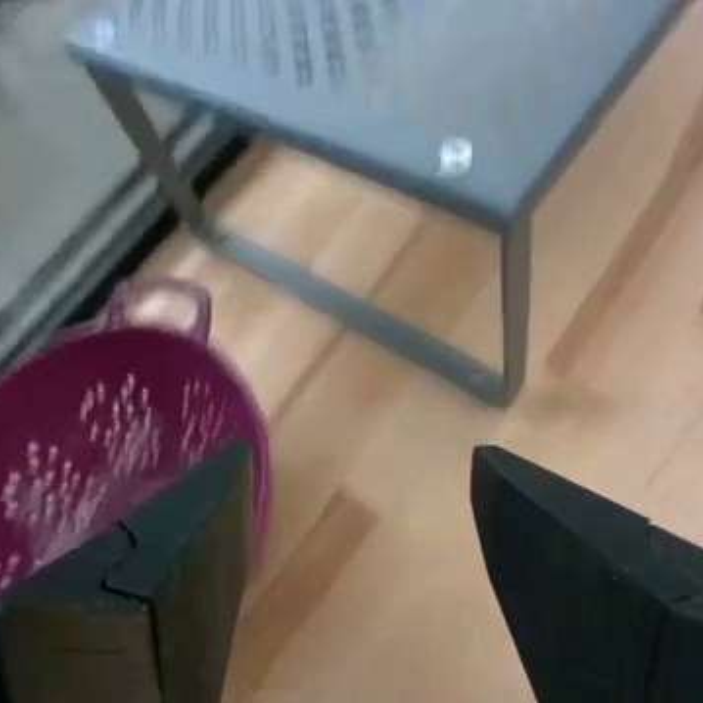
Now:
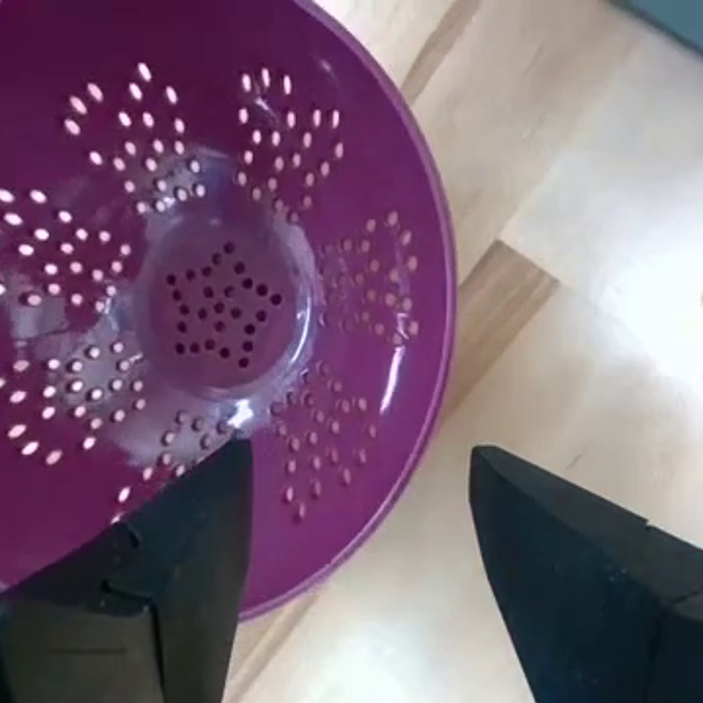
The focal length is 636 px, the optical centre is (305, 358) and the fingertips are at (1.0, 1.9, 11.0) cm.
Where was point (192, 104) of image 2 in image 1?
[157, 398]
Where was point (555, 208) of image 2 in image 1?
[374, 469]
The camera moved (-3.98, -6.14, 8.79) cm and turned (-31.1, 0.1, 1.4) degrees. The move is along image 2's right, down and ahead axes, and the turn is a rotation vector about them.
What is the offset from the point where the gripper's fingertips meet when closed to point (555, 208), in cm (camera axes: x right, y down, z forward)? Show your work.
In image 1: (374, 469)
Lens distortion: small
Without the rotation = (374, 469) rotated by (31.1, -0.1, -1.4) degrees = (375, 109)
Shift in x = 375 - 555 = -180 px
Pixels from centre = 375 - 305 = 70 px
Depth = (focal length * move right - pixels from centre * move ahead) / shift = (636 * (-3.98) - 70 * 8.79) / (-180) = (-2531.28 - 615.3) / (-180) = -3146.58 / (-180) = 17.5 cm
Right of the camera = (x - centre x) * depth / focal length = (555 - 305) * 17.5 / 636 = 6.9 cm
Down from the camera = (y - centre y) * depth / focal length = (208 - 358) * 17.5 / 636 = -4.1 cm
Offset = (right, down, depth) - fingertips = (6.9, -4.1, 17.5) - (1.0, 1.9, 11.0) = (5.9, -6.0, 6.5) cm
Between the fingers? no
